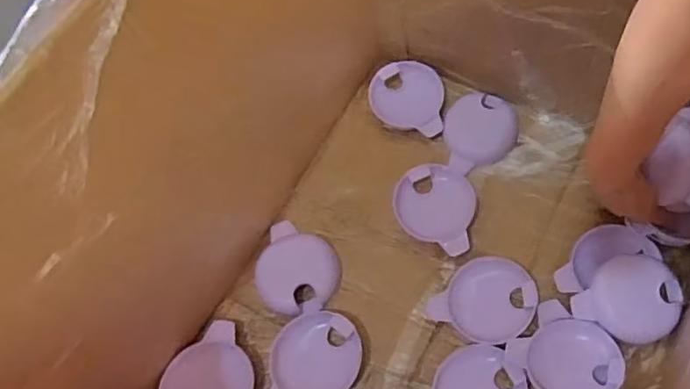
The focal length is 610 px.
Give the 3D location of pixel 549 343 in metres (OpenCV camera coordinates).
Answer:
(0.200, 0.145, 0.574)

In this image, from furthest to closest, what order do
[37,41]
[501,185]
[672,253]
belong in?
1. [501,185]
2. [672,253]
3. [37,41]

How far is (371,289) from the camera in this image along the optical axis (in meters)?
0.658

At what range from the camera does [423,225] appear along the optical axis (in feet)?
2.190

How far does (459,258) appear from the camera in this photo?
25.45 inches

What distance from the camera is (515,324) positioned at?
0.595 metres

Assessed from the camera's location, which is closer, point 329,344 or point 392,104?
point 329,344

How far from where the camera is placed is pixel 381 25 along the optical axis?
2.304ft

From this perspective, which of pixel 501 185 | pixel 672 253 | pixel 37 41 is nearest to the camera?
pixel 37 41

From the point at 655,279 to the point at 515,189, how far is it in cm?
17.8

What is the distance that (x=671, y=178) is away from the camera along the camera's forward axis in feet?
1.748

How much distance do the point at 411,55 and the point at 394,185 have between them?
16.3cm

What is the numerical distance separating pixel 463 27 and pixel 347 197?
228 mm

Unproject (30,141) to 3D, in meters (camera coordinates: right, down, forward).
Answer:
(-0.179, -0.031, 0.392)

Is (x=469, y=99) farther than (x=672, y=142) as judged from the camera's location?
Yes

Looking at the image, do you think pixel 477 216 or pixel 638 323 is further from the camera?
pixel 477 216

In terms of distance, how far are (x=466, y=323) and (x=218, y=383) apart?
0.248 meters

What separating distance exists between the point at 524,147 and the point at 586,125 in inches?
2.99

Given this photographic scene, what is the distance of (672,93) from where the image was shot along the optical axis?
0.399 m

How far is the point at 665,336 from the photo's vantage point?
0.556 meters

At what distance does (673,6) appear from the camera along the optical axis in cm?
34.5

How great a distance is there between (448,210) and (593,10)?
0.843 feet

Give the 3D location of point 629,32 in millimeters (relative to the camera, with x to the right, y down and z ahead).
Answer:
(194, -110, 387)
